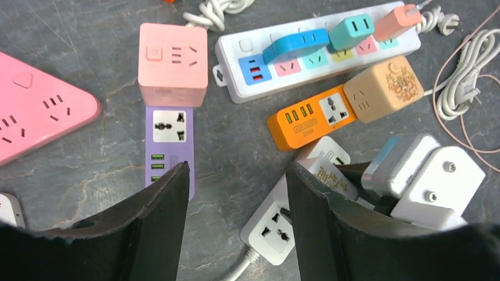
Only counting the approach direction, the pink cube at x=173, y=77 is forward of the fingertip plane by 4 inches.
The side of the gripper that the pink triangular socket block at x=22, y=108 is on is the left.
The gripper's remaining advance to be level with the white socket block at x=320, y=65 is 8 inches.
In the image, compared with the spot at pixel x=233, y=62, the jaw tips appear lower.
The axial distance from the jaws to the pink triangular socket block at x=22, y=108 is 4 inches.
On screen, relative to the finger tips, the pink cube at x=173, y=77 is higher.
